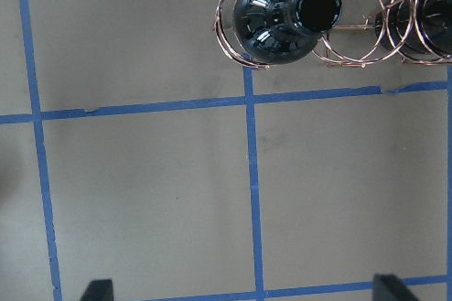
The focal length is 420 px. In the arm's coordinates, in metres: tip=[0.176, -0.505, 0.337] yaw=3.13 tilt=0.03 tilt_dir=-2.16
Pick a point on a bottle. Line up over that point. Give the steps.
Bottle: pixel (268, 11)
Where the gripper would land: (215, 161)
Offset right in the image ~ 0.035 m
Offset up in the image ~ 0.134 m
Image right, in the arm's axes = (cos(yaw), sin(yaw)) = (cos(3.13), sin(3.13)) = (-1.000, 0.012)
Image up, in the arm's axes = (-sin(yaw), cos(yaw)) = (-0.012, -1.000)
Move = offset right * image right + offset up * image up = 0.035 * (-1.000, 0.012) + 0.134 * (-0.012, -1.000) = (-0.037, -0.134) m
Goal = tip + move = (0.176, -0.505) + (-0.037, -0.134) = (0.139, -0.639) m
Distance to move = sqrt((-0.037)**2 + (-0.134)**2) = 0.139 m
Lined up before the move (within 0.02 m)? 0.139 >= 0.02, so no
